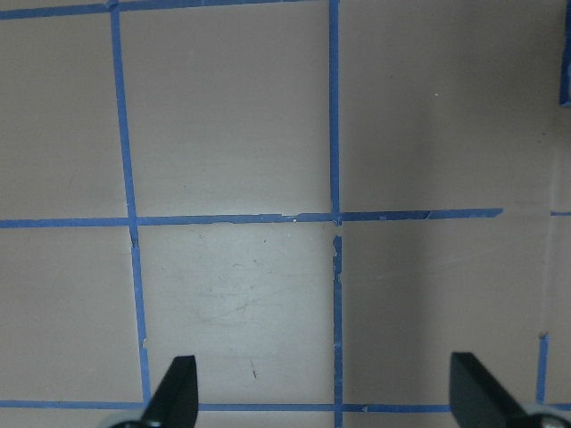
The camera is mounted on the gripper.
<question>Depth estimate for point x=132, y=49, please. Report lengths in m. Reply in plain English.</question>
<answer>Maybe 0.461 m.</answer>
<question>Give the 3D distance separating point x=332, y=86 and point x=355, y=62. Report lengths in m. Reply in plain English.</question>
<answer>Best guess: 0.035 m.</answer>
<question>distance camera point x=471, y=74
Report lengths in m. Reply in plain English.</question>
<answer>Maybe 0.445 m.</answer>
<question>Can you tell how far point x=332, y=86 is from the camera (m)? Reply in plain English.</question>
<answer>0.455 m.</answer>
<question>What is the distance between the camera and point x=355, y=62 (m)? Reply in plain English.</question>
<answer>0.450 m from the camera.</answer>
